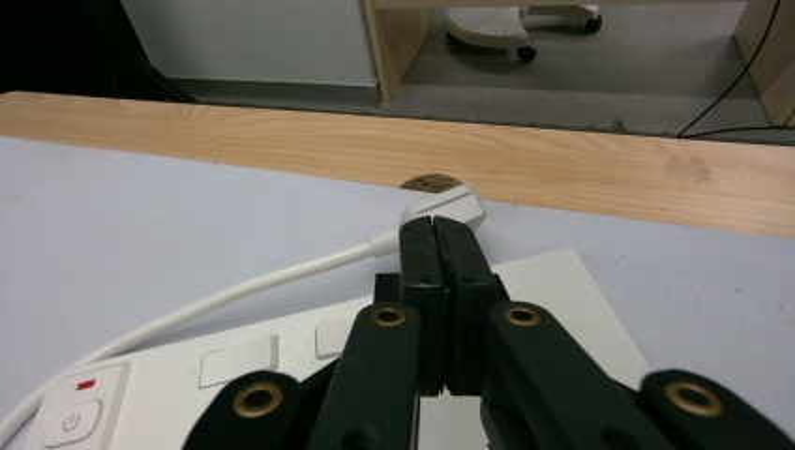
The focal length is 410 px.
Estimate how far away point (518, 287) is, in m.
0.155
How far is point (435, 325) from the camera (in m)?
0.075
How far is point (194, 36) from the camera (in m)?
1.484
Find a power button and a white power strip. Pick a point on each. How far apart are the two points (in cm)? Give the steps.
Power button: pixel (74, 420), depth ≈ 14.2 cm
White power strip: pixel (128, 402), depth ≈ 14.6 cm
Difference across the image ≈ 1.7 cm
Depth difference = 14.6 - 14.2 = 0.4 cm
Total distance = √(difference across the image² + depth difference²) = √(1.7² + 0.4²) = 1.7 cm
